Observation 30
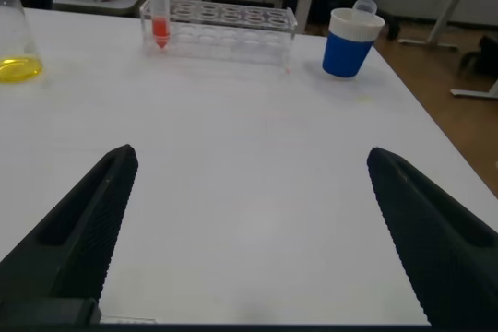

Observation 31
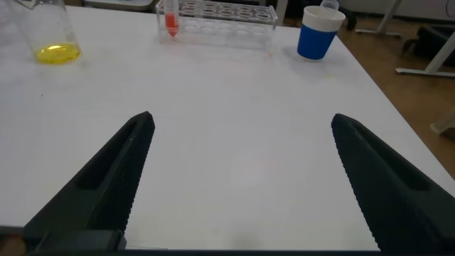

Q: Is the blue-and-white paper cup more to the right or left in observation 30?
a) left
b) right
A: b
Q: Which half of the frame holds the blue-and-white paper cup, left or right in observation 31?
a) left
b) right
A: b
